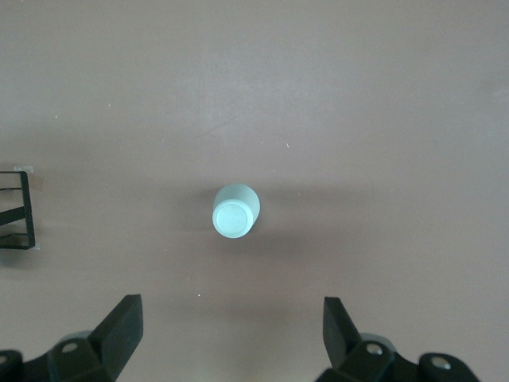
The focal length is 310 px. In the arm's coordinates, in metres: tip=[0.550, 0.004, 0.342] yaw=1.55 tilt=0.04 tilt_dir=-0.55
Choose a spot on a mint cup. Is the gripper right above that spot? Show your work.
Mint cup: pixel (235, 212)
Going straight down, the gripper lands at: (250, 206)
Gap right in the picture: about -0.020 m
Gap up in the picture: about -0.007 m
Picture right, in the arm's axes = (cos(yaw), sin(yaw)) = (cos(1.55), sin(1.55)) = (0.021, 1.000)
Picture up, in the arm's axes = (-sin(yaw), cos(yaw)) = (-1.000, 0.021)
Move = gap right * picture right + gap up * picture up = -0.020 * (0.021, 1.000) + (-0.007) * (-1.000, 0.021) = (0.007, -0.020) m
Goal = tip + move = (0.550, 0.004) + (0.007, -0.020) = (0.557, -0.016) m
Distance to move = sqrt(0.007^2 + (-0.020)^2) = 0.021 m
Lined up (within 0.02 m)? 0.021 >= 0.02, so no
